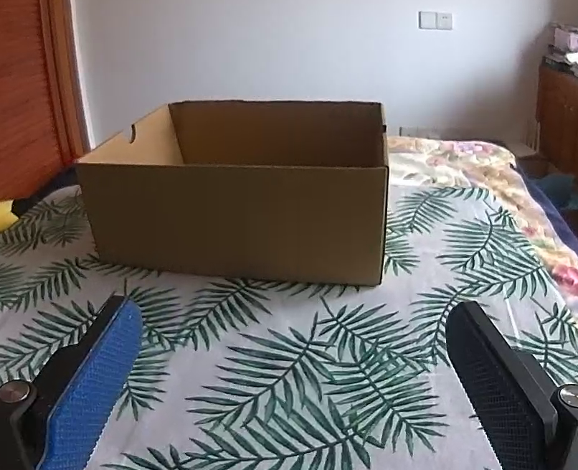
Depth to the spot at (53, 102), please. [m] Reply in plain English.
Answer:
Along the camera's viewing axis, the spot at (53, 102) is 1.260 m out.
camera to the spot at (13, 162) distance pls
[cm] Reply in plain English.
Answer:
The range from the camera to the spot at (13, 162) is 109.4 cm.
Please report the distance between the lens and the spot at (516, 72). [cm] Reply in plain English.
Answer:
The depth of the spot at (516, 72) is 194.5 cm.
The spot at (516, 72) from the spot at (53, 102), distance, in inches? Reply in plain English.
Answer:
Between the spot at (516, 72) and the spot at (53, 102), the distance is 83.2 in.
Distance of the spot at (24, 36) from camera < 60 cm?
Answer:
No
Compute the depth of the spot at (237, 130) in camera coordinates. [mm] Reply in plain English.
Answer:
In this image, the depth of the spot at (237, 130) is roughly 594 mm.
